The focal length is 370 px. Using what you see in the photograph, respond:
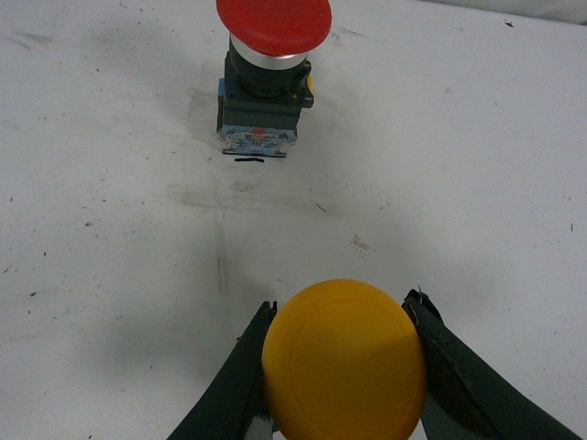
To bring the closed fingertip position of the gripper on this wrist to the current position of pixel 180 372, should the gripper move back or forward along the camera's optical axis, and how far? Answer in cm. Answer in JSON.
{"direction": "forward", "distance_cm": 4.4}

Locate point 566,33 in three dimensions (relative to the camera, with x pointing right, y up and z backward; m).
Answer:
(0.204, 0.144, -0.272)

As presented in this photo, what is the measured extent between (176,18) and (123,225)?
125 mm

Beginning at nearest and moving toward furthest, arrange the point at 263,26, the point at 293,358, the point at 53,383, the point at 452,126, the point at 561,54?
the point at 293,358 < the point at 263,26 < the point at 53,383 < the point at 452,126 < the point at 561,54

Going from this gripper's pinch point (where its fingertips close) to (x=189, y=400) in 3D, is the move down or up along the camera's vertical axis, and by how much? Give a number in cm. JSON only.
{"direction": "down", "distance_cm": 4.6}

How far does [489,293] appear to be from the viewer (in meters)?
0.184

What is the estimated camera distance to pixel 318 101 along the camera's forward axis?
20.4 cm

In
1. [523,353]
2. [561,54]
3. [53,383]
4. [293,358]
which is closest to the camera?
[293,358]

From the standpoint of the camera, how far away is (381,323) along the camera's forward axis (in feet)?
0.259

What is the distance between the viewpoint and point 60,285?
0.147m

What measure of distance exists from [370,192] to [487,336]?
90 millimetres

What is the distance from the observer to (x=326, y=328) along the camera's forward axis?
7.6cm

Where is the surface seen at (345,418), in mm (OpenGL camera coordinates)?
(10, -38, -71)

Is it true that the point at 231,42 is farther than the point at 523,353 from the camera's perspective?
No

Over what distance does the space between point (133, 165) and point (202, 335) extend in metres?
0.085

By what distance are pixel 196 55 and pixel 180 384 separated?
6.49 inches

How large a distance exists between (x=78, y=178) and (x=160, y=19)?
103mm

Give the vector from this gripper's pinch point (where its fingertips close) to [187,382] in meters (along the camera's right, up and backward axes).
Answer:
(-0.050, -0.040, -0.044)

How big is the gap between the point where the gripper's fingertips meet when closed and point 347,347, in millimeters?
25

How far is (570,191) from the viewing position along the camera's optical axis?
219 millimetres

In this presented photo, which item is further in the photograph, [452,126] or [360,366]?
[452,126]

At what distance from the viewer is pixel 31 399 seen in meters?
0.133

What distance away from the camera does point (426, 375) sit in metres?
0.087

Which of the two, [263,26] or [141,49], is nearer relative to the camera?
[263,26]

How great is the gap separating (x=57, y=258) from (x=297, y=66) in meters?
0.124

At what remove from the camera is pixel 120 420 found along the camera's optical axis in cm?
13.5

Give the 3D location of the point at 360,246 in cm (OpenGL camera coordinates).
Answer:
(3.3, -1.1, -17.9)
